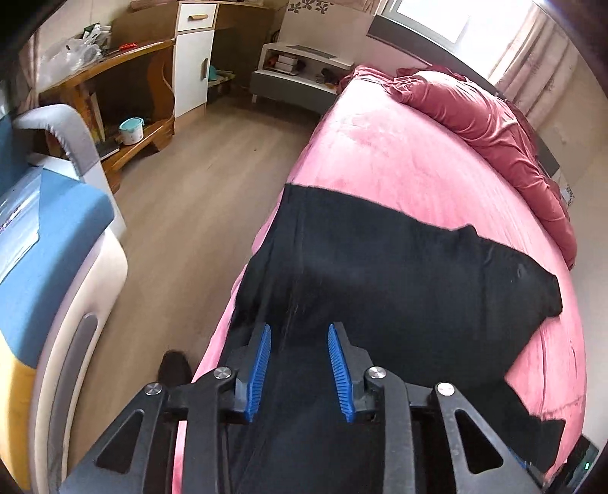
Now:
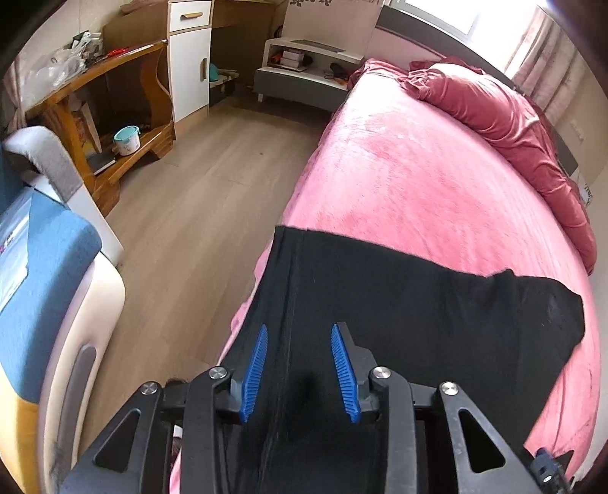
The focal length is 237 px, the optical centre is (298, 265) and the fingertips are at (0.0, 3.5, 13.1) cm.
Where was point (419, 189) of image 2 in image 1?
[395, 168]
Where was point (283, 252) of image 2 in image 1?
[291, 203]
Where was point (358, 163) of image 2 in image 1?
[346, 147]
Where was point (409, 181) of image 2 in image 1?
[387, 162]
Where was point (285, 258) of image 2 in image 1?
[292, 208]
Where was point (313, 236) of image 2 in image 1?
[313, 191]
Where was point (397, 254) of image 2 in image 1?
[376, 206]
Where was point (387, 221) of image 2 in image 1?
[368, 186]
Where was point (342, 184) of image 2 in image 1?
[334, 160]
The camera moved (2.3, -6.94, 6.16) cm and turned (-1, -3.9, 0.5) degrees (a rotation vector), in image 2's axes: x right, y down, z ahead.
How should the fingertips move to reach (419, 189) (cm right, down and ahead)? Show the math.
In image 1: (395, 168)
Lens distortion: too large to triangulate
Depth ≈ 26.7 cm
Right of the camera ≈ 15.7 cm
Down from the camera ≈ -10.0 cm
From the fingertips = (right, down, depth) - fingertips = (15.7, -10.0, 26.7) - (0.0, 3.5, 13.1) = (15.7, -13.5, 13.6) cm
Would closing now pinch that exact spot? no
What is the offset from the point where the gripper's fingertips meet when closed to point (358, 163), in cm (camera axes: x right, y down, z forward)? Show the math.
In image 1: (346, 147)
Lens distortion: too large to triangulate
Depth ≈ 27.3 cm
Right of the camera ≈ 7.6 cm
Down from the camera ≈ -13.0 cm
From the fingertips = (right, down, depth) - fingertips = (7.6, -13.0, 27.3) - (0.0, 3.5, 13.1) = (7.6, -16.5, 14.2) cm
Would closing now pinch that exact spot? no
